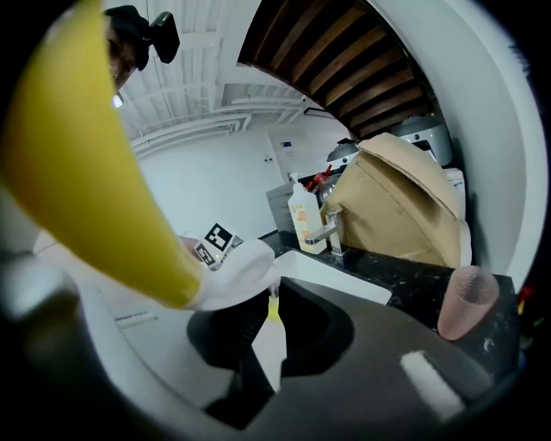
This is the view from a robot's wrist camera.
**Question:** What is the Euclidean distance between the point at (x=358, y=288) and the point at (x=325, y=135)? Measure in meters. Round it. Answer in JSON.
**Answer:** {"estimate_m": 4.0}

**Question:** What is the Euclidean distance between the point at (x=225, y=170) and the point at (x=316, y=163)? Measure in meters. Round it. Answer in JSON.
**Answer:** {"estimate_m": 2.2}

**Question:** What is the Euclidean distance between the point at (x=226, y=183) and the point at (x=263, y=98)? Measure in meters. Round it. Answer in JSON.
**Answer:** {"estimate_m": 1.6}

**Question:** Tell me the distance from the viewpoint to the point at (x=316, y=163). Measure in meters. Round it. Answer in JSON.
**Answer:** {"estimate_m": 3.1}

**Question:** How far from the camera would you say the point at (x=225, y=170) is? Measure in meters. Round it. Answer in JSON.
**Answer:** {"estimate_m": 2.3}

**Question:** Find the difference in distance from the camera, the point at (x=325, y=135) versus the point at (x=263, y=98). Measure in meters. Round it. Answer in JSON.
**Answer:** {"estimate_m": 1.5}

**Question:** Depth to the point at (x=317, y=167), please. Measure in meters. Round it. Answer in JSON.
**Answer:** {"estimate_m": 3.2}

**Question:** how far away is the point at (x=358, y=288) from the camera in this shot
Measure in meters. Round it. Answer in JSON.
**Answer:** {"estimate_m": 0.3}

